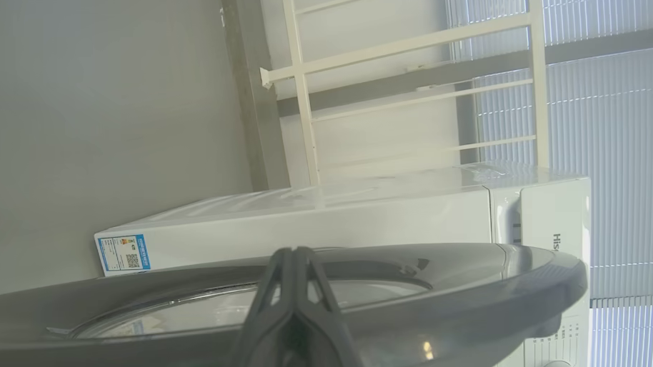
Input: What's the depth to the spot at [66, 133]?
Output: 22.4 inches
Input: How far is the spot at [384, 68] from the spot at [12, 8]?
Output: 34.8 inches
Input: What depth does the camera see the spot at [384, 68] at?
Output: 42.6 inches
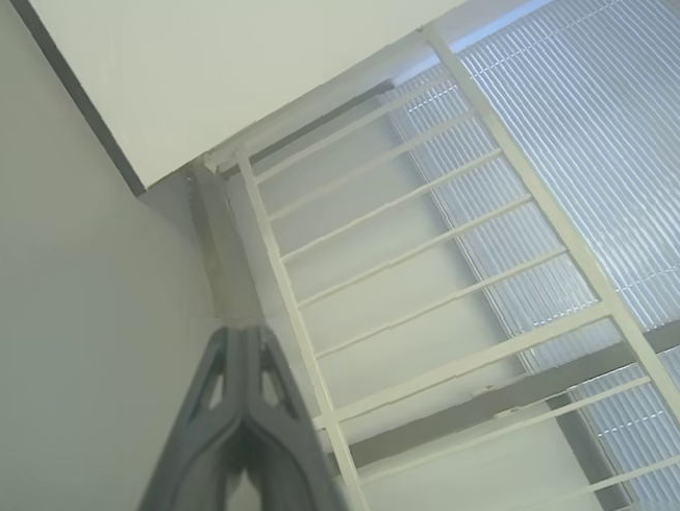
Input: What's the depth to the spot at [528, 472]?
Output: 45.1 inches
Input: How far is the spot at [655, 429] from the spot at [599, 343]?
Output: 7.5 inches
Input: What depth does the camera see the spot at [655, 429] at?
Output: 44.0 inches
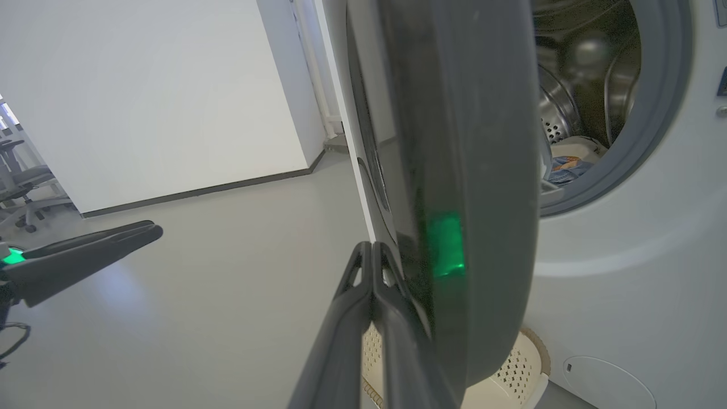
Input: What's the depth to the spot at [174, 376]?
Output: 22.6 inches
Input: How far is the spot at [88, 196] from the spot at [305, 233]?
Output: 63.2 inches
Input: What depth does the camera see the spot at [88, 196] at?
Output: 64.3 inches
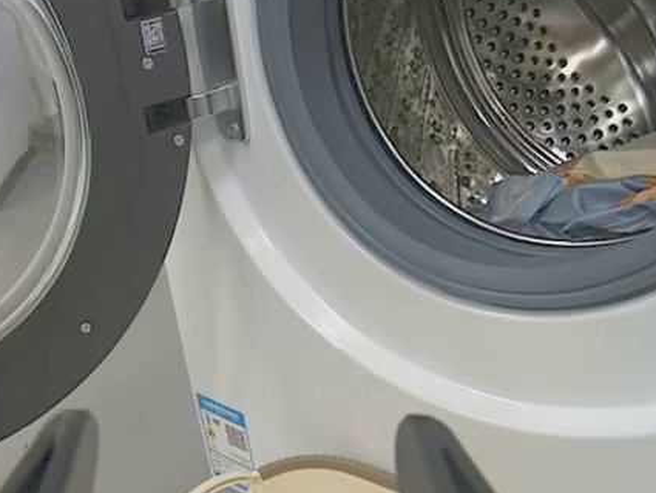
Input: What's the depth to the spot at [341, 479]?
Output: 22.7 inches
Input: How far is the spot at [187, 146] from the spot at [176, 459]?
Output: 16.1 inches
Input: What depth does the camera see the spot at [73, 65] at?
Output: 17.5 inches
